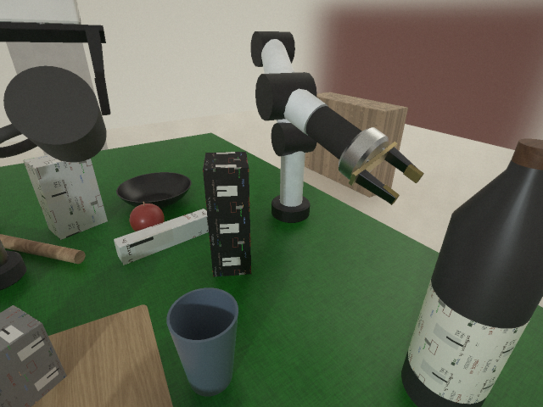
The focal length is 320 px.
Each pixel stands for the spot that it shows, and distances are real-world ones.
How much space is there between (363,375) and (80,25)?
0.500 meters

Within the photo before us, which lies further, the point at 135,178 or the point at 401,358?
the point at 135,178

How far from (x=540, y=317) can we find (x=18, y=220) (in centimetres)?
103.6

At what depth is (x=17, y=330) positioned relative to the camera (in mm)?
345

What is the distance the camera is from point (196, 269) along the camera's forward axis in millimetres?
586

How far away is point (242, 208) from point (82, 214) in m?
0.398

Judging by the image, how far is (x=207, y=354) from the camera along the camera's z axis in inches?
13.09

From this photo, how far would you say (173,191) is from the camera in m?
0.856

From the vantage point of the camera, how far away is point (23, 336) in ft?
1.115

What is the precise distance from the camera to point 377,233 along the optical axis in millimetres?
698

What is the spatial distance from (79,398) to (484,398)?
45.8cm

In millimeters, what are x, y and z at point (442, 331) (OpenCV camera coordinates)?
(171, 128, 317)

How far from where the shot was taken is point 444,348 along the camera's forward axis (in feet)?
1.054

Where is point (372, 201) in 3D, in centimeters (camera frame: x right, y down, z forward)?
(80.6, -1.7, 254.2)

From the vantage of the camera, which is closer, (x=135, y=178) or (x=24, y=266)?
(x=24, y=266)

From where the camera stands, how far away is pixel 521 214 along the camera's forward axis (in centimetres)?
25.0

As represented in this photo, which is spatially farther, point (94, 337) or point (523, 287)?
point (94, 337)
